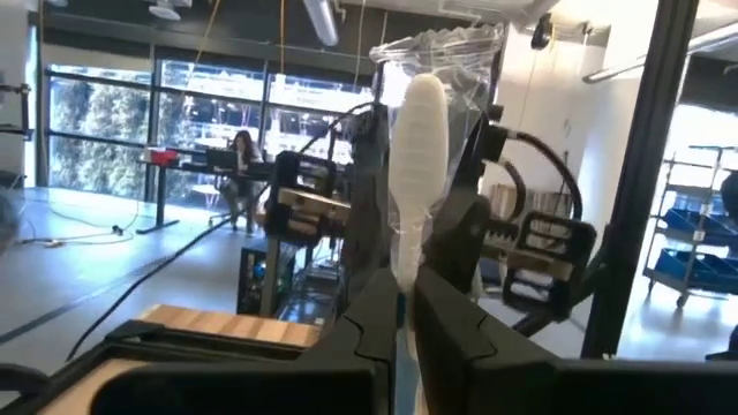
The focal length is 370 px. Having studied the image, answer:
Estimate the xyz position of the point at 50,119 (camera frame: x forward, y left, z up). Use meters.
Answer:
(4.366, 3.801, 1.087)

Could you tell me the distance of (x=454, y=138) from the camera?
0.103m

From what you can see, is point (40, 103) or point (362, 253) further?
point (40, 103)

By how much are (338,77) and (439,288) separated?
439.4 cm

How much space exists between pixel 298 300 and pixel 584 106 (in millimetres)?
3549

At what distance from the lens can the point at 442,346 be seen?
72 millimetres

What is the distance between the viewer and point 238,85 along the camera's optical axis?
167.60 inches

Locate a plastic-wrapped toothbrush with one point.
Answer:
[418, 173]

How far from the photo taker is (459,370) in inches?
2.48

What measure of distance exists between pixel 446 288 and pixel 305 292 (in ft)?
8.207

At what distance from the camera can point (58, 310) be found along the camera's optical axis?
229.7 centimetres

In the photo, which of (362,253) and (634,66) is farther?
(634,66)

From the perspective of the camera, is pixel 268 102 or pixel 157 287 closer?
pixel 157 287

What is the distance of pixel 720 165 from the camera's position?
3666 mm

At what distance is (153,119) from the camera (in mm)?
4327

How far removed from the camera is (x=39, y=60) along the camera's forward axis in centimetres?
429.5

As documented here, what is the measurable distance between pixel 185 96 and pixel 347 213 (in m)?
4.787

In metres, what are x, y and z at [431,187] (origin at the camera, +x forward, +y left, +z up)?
(0.096, -0.016, 0.006)
